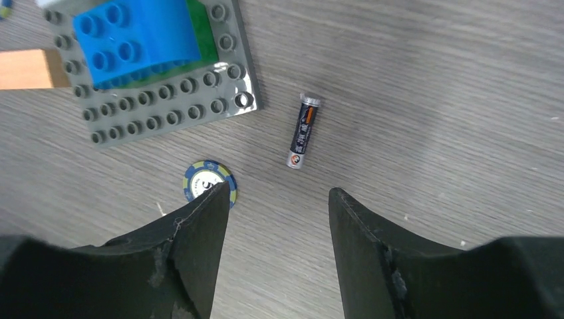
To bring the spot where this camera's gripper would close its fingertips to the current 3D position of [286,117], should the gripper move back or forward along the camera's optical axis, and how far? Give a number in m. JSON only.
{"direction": "forward", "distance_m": 0.022}

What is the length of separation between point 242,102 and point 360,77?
0.221ft

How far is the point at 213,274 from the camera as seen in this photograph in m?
0.118

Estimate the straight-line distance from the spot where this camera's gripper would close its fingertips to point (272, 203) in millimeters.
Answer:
41

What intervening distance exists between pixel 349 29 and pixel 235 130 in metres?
0.088

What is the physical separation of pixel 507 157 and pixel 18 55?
0.307 metres

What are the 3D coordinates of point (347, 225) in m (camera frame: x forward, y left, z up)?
(0.105, -0.023, -0.024)

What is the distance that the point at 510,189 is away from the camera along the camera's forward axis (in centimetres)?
15.1

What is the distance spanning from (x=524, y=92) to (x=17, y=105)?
0.337 metres

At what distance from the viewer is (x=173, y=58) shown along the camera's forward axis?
0.438 ft

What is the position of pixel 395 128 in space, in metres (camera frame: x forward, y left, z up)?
(0.158, -0.061, 0.018)

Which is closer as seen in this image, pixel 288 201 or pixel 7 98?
pixel 288 201

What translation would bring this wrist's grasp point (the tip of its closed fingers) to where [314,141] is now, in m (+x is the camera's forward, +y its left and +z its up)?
(0.022, -0.022, 0.028)

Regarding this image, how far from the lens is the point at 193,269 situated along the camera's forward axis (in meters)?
0.093

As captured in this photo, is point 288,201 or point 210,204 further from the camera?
point 288,201

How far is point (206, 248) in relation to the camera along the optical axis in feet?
0.354

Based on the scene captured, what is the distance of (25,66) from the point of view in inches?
7.66

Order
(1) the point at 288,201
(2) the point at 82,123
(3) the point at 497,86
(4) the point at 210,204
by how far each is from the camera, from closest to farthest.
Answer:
(4) the point at 210,204 → (3) the point at 497,86 → (1) the point at 288,201 → (2) the point at 82,123

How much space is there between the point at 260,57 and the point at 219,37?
25 mm

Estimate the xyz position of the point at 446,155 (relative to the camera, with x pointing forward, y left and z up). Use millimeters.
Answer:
(155, -88, 3)

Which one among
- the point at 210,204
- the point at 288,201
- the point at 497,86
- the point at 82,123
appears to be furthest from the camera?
the point at 82,123

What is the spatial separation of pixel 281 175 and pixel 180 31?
9.7 cm

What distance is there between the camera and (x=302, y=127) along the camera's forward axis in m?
0.161

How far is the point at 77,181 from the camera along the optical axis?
229mm

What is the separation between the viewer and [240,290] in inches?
8.47

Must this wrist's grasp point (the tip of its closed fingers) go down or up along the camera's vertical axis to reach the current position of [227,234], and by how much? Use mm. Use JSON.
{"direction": "down", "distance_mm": 36}

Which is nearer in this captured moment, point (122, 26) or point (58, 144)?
point (122, 26)
